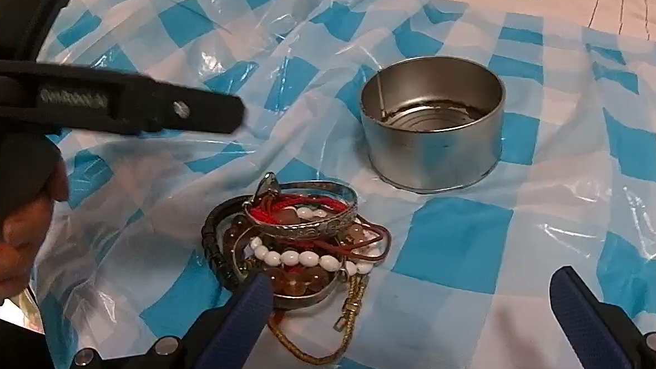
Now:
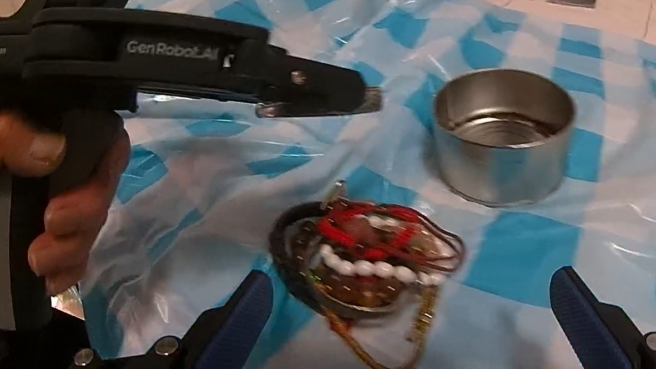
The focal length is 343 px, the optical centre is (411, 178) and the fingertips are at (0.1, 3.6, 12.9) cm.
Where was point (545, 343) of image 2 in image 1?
[475, 328]
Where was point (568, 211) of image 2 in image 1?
[499, 194]
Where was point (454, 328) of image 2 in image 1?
[383, 316]
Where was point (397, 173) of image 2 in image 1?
[328, 165]
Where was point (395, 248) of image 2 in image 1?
[322, 238]
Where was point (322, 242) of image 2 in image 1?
[253, 235]
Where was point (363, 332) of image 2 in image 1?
[291, 322]
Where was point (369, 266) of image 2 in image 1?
[295, 255]
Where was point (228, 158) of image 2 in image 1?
[170, 158]
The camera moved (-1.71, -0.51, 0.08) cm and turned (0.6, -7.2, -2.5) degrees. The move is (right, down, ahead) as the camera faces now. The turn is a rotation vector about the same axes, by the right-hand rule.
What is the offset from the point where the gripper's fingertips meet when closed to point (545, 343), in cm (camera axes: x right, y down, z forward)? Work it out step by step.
In image 1: (475, 328)
Lens distortion: too large to triangulate
Estimated depth ≈ 13.1 cm
Right of the camera ≈ 5.9 cm
Down from the camera ≈ 7.3 cm
Offset = (right, down, depth) - fingertips = (5.9, 7.3, 13.1) - (0.1, 3.6, 12.9) = (5.8, 3.7, 0.2) cm
Between the fingers? no
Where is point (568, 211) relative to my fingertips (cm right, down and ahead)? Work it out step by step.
In image 1: (499, 194)
Lens distortion: too large to triangulate
Estimated depth ≈ 18.3 cm
Right of the camera ≈ 9.0 cm
Down from the camera ≈ 1.9 cm
Offset = (right, down, depth) - fingertips = (9.0, 1.9, 18.3) - (0.1, 3.6, 12.9) = (8.9, -1.7, 5.4) cm
Between the fingers? no
